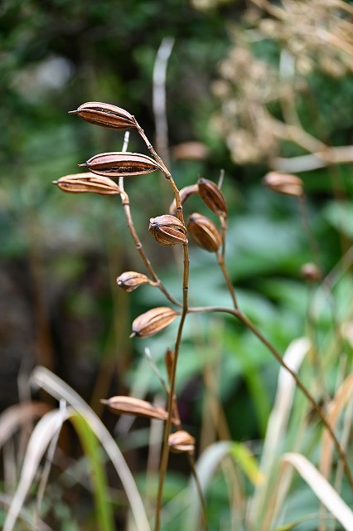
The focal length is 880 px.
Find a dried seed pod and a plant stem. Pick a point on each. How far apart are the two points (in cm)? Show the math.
Dried seed pod: pixel (121, 164), depth ≈ 35.0 cm
Plant stem: pixel (137, 239), depth ≈ 38.4 cm
Gap in the image plane ≈ 2.9 cm
Depth gap = 38.4 − 35.0 = 3.4 cm
Distance = √(gap in the image plane² + depth gap²) = √(2.9² + 3.4²) = 4.5 cm
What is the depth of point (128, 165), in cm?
35.1
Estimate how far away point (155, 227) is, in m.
0.337
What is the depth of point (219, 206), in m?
0.405
